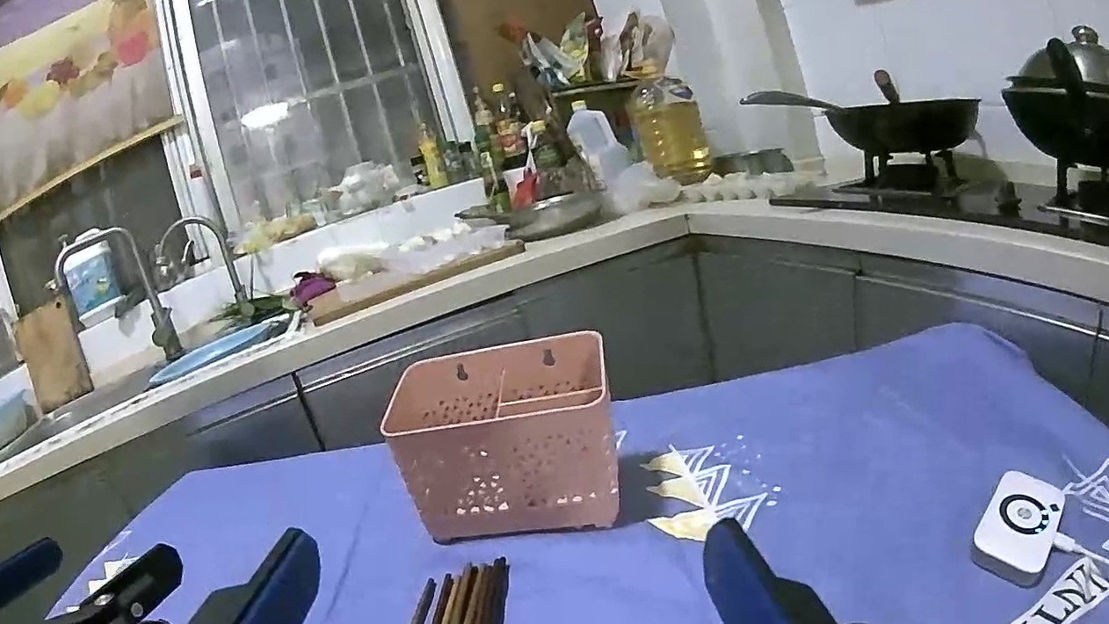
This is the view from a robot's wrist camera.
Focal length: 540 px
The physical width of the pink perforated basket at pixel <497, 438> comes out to 15.7 cm.
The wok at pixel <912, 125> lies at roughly 58.4 cm from the camera.
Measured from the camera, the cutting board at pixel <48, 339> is 102.2 cm away.
